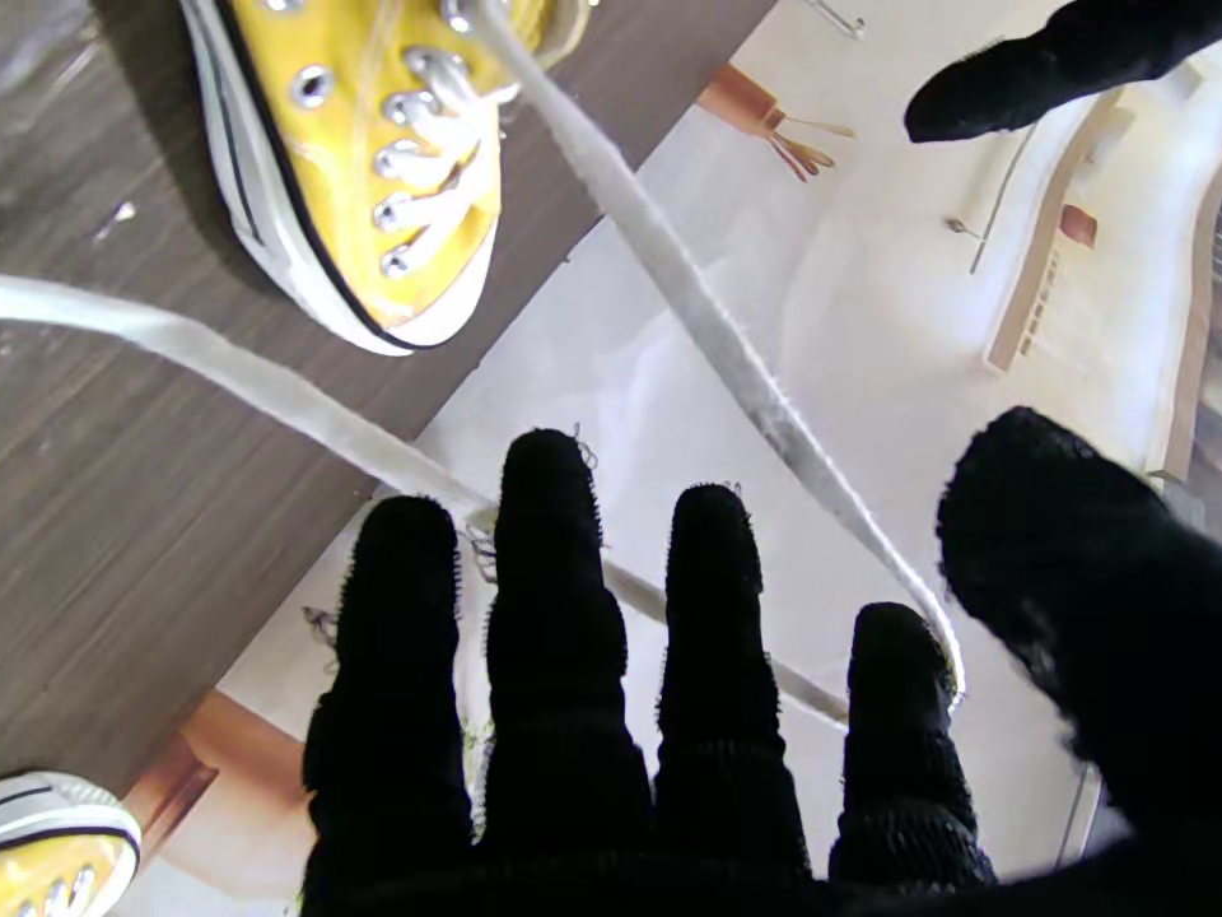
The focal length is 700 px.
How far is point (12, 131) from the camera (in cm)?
12.0
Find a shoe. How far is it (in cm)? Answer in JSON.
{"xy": [357, 91], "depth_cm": 14.9}
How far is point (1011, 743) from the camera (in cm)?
47.7
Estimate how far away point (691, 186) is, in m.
0.562
